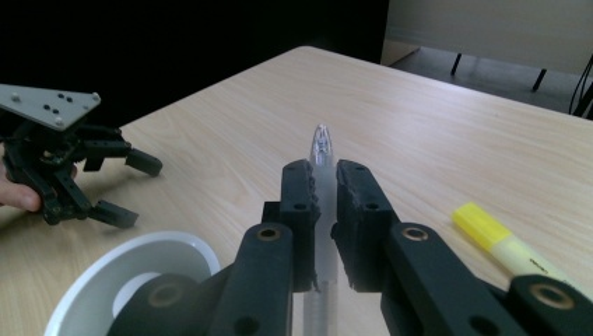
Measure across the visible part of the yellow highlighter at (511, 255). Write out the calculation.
Actual size ≈ 2.2 cm
Edge pixels: (504, 265), (522, 242)
Apparent size = √((522 - 504)² + (265 - 242)²) = 29 px
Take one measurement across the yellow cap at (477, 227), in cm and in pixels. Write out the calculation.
Actual size ≈ 2.3 cm
Edge pixels: (470, 236), (489, 215)
Apparent size = √((489 - 470)² + (236 - 215)²) = 28 px
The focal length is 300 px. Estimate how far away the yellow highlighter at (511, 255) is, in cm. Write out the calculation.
Depth = focal length × actual size / apparent size = 300 × 2.2 / 29 = 22.8 cm
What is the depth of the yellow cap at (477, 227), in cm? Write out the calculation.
Depth = focal length × actual size / apparent size = 300 × 2.3 / 28 = 24.6 cm
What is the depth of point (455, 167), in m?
0.319
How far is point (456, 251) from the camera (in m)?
0.247
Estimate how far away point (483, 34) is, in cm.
139.8
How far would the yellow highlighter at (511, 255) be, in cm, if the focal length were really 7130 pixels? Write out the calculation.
Depth = focal length × actual size / apparent size = 7130 × 2.2 / 29 = 540.9 cm
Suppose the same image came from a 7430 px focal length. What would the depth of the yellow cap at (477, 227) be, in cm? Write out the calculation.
Depth = focal length × actual size / apparent size = 7430 × 2.3 / 28 = 610.3 cm
